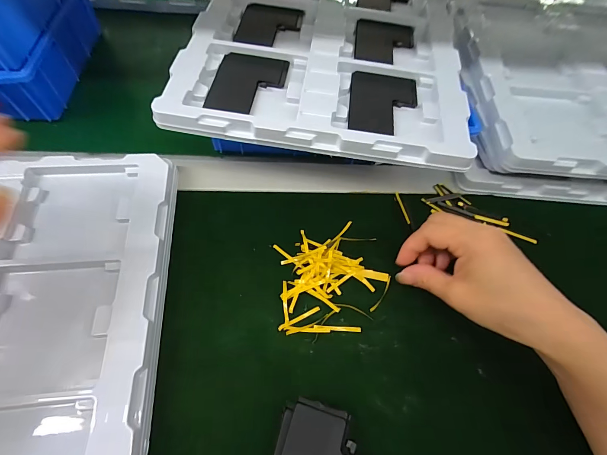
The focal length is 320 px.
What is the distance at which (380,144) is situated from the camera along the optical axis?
270mm

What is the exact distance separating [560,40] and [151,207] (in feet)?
1.798

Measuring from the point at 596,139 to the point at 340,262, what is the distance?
309 mm

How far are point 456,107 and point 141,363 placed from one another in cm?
34.1

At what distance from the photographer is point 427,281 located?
0.259 m

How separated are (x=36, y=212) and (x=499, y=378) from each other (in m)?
0.419

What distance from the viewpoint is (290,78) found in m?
0.310

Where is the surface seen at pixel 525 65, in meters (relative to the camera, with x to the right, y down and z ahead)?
(0.285, -0.208, 0.408)

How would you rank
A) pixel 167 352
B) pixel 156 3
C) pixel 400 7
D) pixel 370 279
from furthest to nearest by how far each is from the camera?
pixel 156 3 → pixel 400 7 → pixel 370 279 → pixel 167 352

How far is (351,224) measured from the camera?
0.318 metres

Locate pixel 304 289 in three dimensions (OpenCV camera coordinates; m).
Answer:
(0.001, 0.055, 0.277)

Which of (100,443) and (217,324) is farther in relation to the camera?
(217,324)

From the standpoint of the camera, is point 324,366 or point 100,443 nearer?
point 100,443

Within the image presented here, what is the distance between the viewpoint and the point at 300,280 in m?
0.279

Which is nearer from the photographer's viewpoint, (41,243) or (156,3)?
(41,243)

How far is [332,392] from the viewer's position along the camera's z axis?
24.6cm

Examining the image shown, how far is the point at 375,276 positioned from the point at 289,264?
80 millimetres

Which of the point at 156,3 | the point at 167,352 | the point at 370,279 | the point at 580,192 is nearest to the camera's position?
the point at 167,352

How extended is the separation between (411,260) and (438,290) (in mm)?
35

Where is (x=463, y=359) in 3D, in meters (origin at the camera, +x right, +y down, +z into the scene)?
(0.133, 0.110, 0.263)

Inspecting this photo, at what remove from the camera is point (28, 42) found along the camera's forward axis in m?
0.310

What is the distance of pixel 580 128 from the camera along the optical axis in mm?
346

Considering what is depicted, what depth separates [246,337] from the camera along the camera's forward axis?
25.7cm
